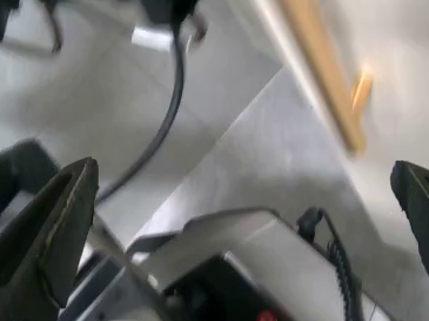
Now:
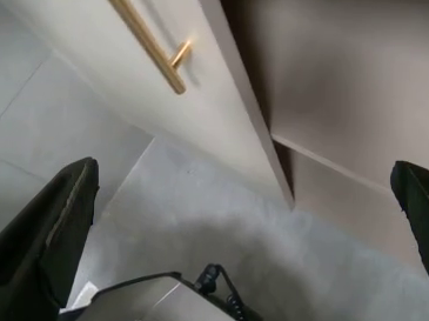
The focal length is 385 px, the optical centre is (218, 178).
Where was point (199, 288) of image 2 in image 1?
[297, 230]
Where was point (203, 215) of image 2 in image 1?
[309, 167]
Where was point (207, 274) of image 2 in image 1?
[308, 217]
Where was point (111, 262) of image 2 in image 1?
[206, 204]
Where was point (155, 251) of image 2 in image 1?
[252, 198]
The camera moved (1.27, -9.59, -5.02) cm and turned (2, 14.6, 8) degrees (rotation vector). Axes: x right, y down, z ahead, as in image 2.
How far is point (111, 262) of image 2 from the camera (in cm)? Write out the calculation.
Same point in image 1: (206, 204)
Lens distortion: small
Corrected for the turn = (206, 204) rotated by (-2, -14.6, -8) degrees = (110, 227)
Parallax in y = 227 − 262 = -35 px
Pixels from centre = 227 − 178 = 49 px
Depth = (focal length × move down − pixels from centre × move ahead) / parallax = (385 × (-9.59) − 49 × (-5.02)) / (-35) = (-3692.15 − (-245.98)) / (-35) = -3446.17 / (-35) = 98.5 cm
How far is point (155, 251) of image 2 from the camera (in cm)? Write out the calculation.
Same point in image 1: (252, 198)
Lens distortion: small
Corrected for the turn = (252, 198) rotated by (-2, -14.6, -8) degrees = (157, 214)
Parallax in y = 214 − 251 = -37 px
Pixels from centre = 214 − 178 = 36 px
Depth = (focal length × move down − pixels from centre × move ahead) / parallax = (385 × (-9.59) − 36 × (-5.02)) / (-37) = (-3692.15 − (-180.72)) / (-37) = -3511.43 / (-37) = 94.9 cm
